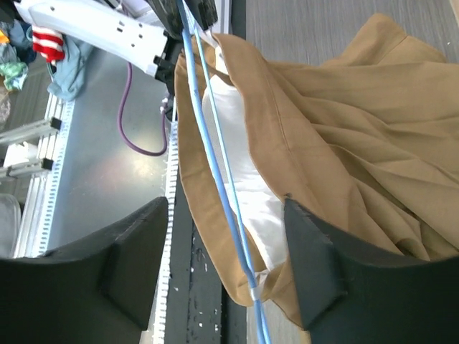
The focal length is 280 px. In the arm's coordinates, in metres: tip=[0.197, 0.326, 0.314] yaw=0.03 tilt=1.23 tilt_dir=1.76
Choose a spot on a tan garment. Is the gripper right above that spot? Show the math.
Tan garment: pixel (354, 134)
Going straight down, the gripper lands at: (310, 243)
Offset right in the picture: about 0.078 m
Offset up in the picture: about 0.138 m
Picture right, in the arm's axes = (cos(yaw), sin(yaw)) = (cos(0.03), sin(0.03)) = (1.000, 0.030)
Picture up, in the arm's axes = (-sin(yaw), cos(yaw)) = (-0.030, 1.000)
Move = offset right * picture right + offset up * picture up = 0.078 * (1.000, 0.030) + 0.138 * (-0.030, 1.000) = (0.074, 0.140) m
Target = tip + move = (0.197, 0.326) + (0.074, 0.140) = (0.271, 0.466) m
Distance to move = sqrt(0.074^2 + 0.140^2) = 0.158 m
Lined up (within 0.02 m)? 0.158 >= 0.02, so no
